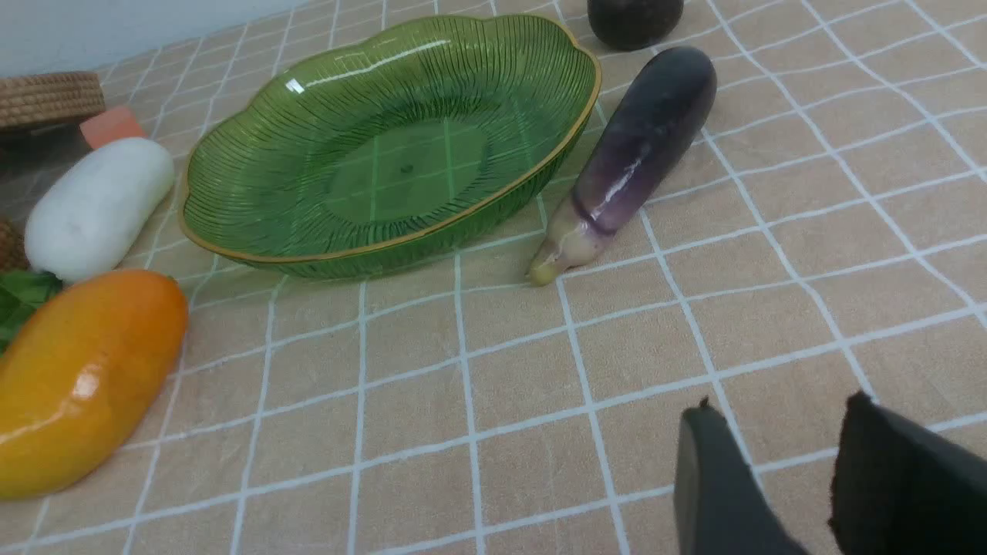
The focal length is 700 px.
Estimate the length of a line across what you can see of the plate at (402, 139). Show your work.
Physical size ≈ 24.1 cm
Edges: (182, 227), (599, 73)
Apparent size = sqrt((599 - 182)^2 + (227 - 73)^2) = 445 px
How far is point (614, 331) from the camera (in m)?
0.302
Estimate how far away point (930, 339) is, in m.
0.260
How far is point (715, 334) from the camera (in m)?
0.287
